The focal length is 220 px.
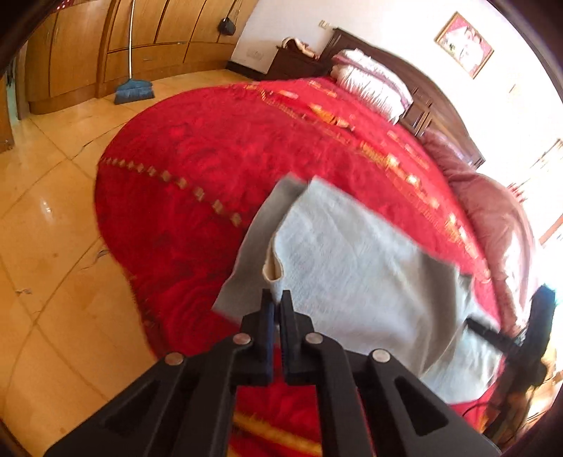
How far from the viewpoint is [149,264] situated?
16.3 cm

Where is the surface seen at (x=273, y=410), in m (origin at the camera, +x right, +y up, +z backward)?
(0.001, -0.122, -0.118)

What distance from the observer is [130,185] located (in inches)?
6.71

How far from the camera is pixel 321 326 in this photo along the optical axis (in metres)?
0.14

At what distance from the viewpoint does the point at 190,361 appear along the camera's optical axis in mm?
66

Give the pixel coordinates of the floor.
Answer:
(52,211)

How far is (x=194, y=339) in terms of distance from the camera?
145 millimetres

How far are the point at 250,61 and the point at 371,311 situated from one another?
8.641ft

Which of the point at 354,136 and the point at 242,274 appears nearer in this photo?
the point at 242,274

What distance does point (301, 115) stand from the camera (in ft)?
1.14

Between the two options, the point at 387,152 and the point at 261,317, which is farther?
the point at 387,152

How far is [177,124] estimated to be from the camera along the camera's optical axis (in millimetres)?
196

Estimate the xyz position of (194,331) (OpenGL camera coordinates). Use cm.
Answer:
(-6.0, -7.0, -14.7)

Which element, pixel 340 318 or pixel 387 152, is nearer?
pixel 340 318

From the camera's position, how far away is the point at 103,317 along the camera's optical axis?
0.40 metres

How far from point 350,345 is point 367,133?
611 millimetres

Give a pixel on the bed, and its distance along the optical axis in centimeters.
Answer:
(211, 148), 18.8 centimeters

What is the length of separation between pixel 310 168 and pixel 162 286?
19.7cm

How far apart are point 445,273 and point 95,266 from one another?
2.463 ft
